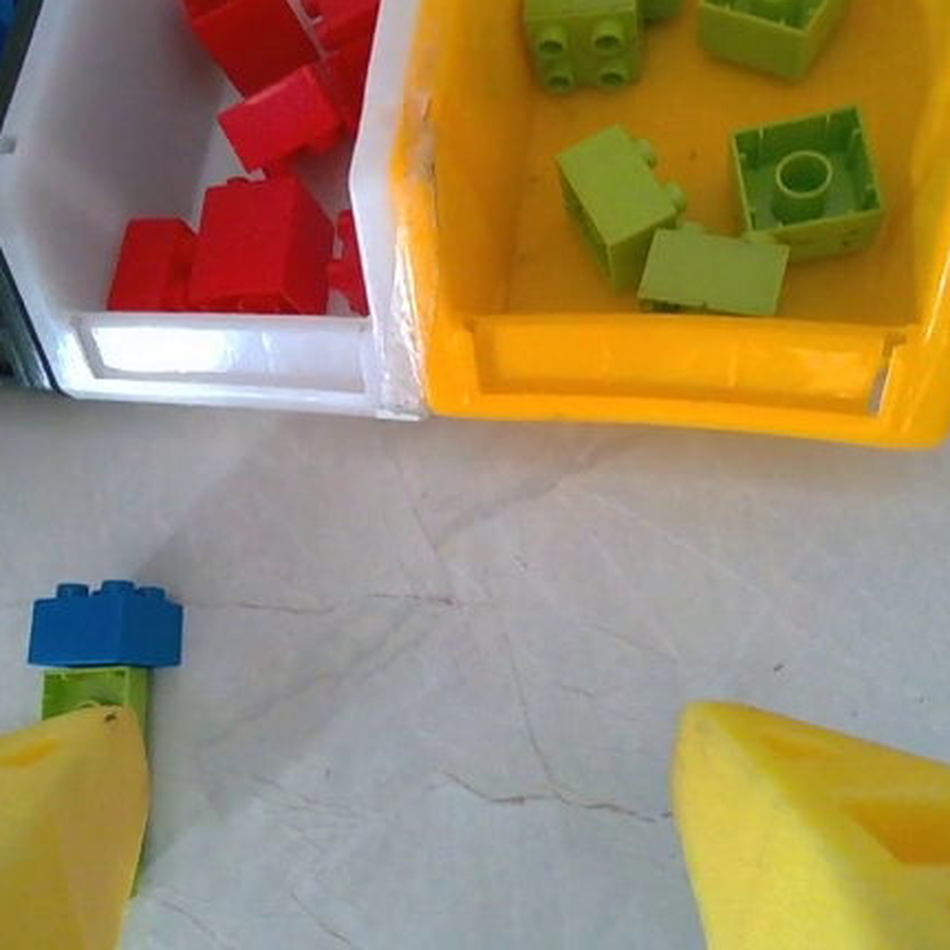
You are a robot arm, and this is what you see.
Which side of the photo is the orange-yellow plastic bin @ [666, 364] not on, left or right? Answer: left
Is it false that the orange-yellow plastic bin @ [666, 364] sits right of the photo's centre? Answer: no
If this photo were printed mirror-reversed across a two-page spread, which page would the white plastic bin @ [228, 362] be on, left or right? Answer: right
